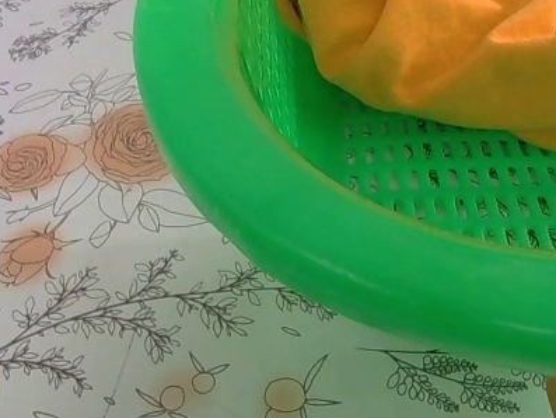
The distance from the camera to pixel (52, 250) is 17.8 cm.
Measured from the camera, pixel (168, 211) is 18.6 cm away.
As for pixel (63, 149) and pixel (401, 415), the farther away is pixel (63, 149).
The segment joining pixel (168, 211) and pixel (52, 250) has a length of 3.9 cm.
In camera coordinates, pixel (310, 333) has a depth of 16.4 cm.
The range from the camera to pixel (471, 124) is 18.1 cm.
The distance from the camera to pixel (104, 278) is 17.3 cm.
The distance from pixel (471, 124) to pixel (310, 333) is 8.5 cm.
